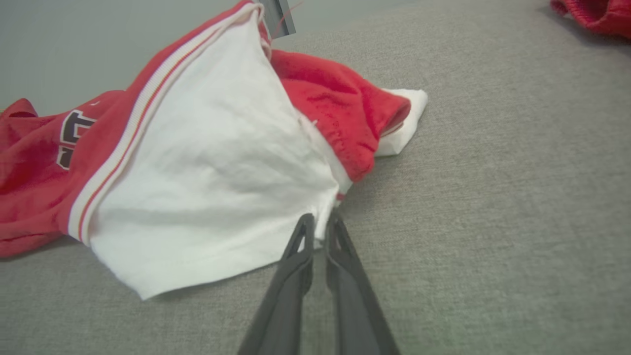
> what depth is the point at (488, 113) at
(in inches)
5.2 inches
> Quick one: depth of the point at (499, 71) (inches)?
5.9 inches
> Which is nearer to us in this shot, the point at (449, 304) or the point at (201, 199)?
the point at (449, 304)
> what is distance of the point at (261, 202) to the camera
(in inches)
4.3 inches
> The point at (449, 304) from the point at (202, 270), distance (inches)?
4.1 inches
